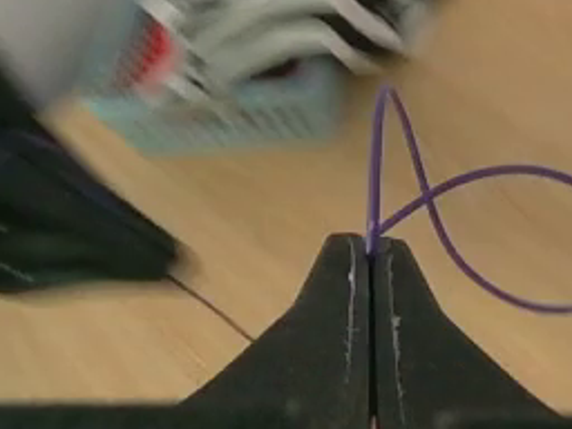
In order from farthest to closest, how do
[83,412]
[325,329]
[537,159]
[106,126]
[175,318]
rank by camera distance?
1. [106,126]
2. [175,318]
3. [537,159]
4. [325,329]
5. [83,412]

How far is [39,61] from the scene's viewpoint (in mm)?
928

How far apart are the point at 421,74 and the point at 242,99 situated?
0.551 feet

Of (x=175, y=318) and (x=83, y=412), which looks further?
(x=175, y=318)

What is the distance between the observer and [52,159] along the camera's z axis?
36.4 centimetres

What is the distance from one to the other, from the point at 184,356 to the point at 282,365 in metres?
0.618

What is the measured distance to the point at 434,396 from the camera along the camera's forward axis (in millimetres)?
79

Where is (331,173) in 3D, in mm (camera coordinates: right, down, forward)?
(41, -37, 745)

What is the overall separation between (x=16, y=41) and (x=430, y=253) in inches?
19.33

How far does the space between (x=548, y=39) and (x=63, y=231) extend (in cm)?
51.9

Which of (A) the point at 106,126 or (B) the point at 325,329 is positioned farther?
(A) the point at 106,126

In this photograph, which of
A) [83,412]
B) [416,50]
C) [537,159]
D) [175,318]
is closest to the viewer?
[83,412]

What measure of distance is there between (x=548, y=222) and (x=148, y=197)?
36.3 cm

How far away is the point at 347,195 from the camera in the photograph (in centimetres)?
72.6

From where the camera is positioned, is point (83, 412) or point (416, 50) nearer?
point (83, 412)

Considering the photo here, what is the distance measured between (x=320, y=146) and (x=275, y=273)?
12.6 centimetres

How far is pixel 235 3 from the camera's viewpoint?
77.6 cm

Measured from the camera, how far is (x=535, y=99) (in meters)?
0.710

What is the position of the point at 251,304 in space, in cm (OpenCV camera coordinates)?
(-2.4, 6.9, 70.0)

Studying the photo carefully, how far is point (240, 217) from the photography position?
75.5cm

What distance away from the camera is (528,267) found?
2.055 feet

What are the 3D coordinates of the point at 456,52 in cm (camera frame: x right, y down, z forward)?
(15.7, -14.9, 77.3)

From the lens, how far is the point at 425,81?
2.517ft
